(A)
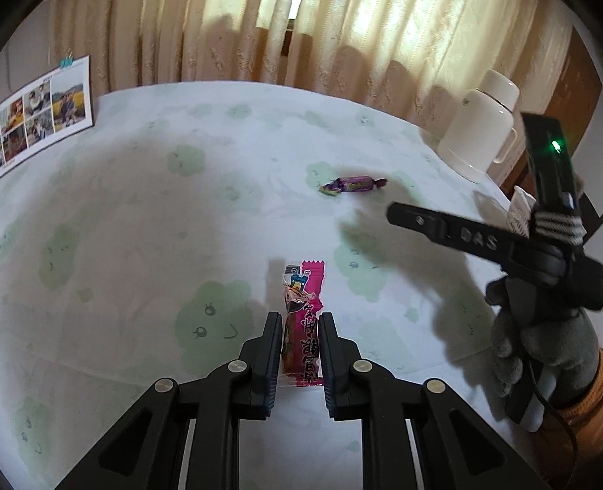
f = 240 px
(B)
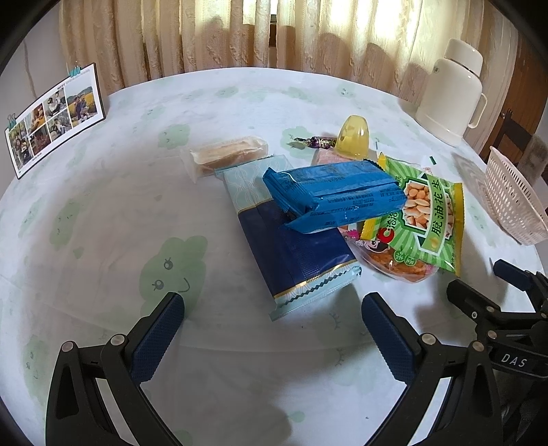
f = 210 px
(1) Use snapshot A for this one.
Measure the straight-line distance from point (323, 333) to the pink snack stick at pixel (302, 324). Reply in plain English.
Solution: The direct distance between point (323, 333) and the pink snack stick at pixel (302, 324) works out to 1.6 cm.
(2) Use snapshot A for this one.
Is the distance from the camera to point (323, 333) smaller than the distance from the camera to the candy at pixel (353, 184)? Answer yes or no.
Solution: Yes.
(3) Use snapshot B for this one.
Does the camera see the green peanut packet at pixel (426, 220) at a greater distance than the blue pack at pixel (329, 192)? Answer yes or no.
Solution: Yes.
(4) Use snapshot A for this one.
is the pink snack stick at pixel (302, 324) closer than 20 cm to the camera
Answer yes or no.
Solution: Yes.
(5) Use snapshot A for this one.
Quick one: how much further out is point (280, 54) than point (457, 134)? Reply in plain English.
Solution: Measured from the camera, point (280, 54) sits behind point (457, 134) by 28.8 cm.
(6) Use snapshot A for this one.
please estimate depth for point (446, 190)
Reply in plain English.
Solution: From the lens, point (446, 190) is about 32.7 cm away.
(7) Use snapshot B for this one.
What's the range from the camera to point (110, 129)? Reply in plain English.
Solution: Judging by eye, point (110, 129) is 24.9 cm from the camera.
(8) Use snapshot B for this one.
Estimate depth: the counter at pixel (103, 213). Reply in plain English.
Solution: The depth at the counter at pixel (103, 213) is 14.6 cm.
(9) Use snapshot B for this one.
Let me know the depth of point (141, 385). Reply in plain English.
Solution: The z-distance from the camera to point (141, 385) is 7.8 cm.
